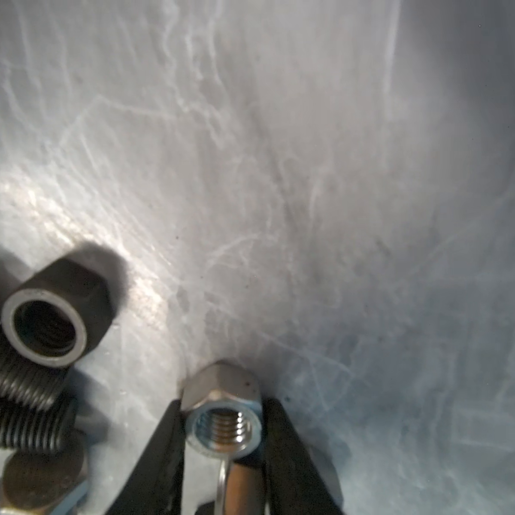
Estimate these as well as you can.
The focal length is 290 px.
[request] What's the grasp width for the silver nut near (221,394)? In cm, please. Round it. Answer in JSON.
[reply] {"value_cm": 2}
[request] Estimate how far from the lens the silver nut near (221,394) is. In cm, please. Round it. Answer in JSON.
[reply] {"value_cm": 8}
